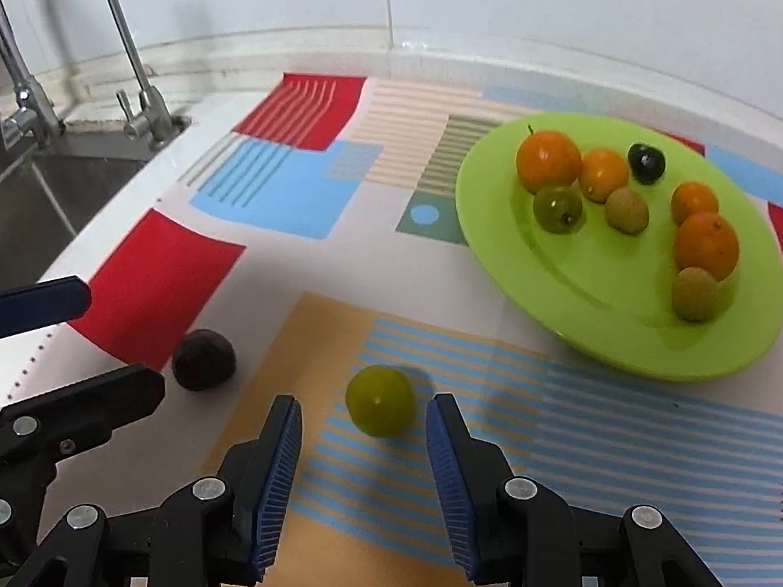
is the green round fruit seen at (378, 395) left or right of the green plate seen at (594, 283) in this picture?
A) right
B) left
B) left
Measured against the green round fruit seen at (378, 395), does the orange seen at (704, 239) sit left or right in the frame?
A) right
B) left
A) right
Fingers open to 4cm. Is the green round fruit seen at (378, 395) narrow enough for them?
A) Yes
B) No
A) Yes
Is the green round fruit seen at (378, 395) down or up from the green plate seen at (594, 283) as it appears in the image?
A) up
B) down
B) down
